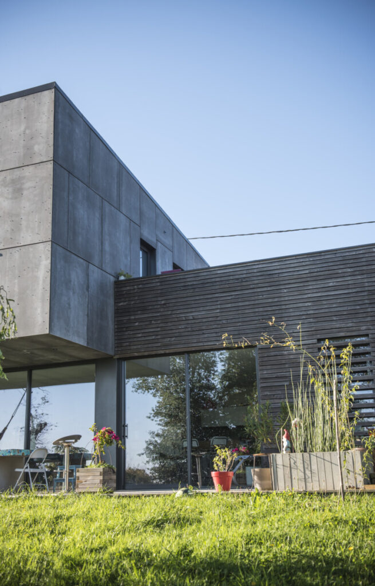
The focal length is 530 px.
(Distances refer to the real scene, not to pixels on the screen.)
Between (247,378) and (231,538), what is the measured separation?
473 centimetres

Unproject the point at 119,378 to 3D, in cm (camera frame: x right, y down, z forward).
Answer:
(-108, 137, 848)

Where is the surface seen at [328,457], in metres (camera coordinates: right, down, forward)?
(1.39, 1.62, 5.23)

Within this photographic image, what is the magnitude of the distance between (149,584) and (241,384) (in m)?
5.49

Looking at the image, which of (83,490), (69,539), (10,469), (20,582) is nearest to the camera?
(20,582)

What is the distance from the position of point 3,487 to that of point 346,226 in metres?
7.75

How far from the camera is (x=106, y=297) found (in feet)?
27.9

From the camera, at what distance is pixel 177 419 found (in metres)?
8.02

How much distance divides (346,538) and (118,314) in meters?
6.01

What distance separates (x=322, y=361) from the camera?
7164 mm

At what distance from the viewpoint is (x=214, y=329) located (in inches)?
315

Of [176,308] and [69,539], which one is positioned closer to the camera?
[69,539]

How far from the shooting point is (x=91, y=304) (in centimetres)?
802

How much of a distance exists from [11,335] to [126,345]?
1.99m

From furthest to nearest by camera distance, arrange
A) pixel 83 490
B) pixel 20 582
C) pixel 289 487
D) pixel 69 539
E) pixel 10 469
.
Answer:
pixel 10 469, pixel 83 490, pixel 289 487, pixel 69 539, pixel 20 582

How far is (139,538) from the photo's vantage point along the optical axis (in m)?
3.20

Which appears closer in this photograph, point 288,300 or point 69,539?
point 69,539

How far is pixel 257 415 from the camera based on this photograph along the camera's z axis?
7.54m

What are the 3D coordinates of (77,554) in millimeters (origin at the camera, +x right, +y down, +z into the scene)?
(-607, 1440, 2920)

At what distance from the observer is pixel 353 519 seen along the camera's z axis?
3557mm

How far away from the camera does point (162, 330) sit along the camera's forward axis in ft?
27.2

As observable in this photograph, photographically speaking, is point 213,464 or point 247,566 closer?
point 247,566

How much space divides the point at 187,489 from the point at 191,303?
10.4 ft
